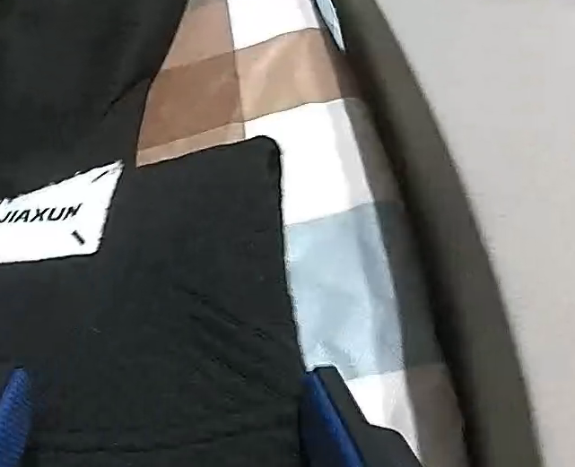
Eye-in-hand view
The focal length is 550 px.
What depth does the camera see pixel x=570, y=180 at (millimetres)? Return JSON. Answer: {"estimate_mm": 120}
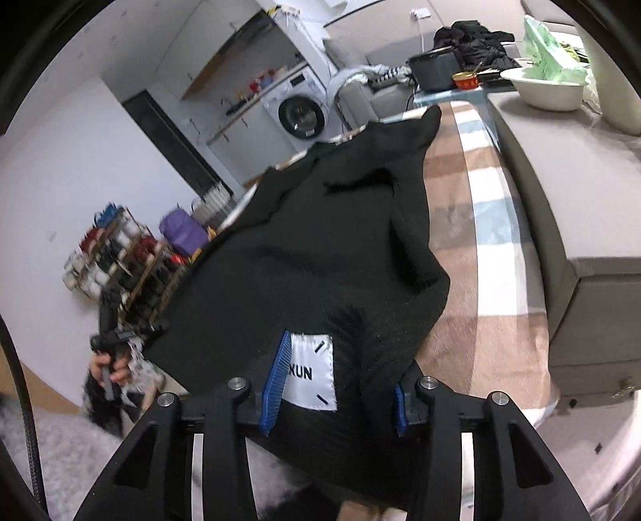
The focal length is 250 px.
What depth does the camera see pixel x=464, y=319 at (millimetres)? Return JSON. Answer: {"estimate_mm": 154}
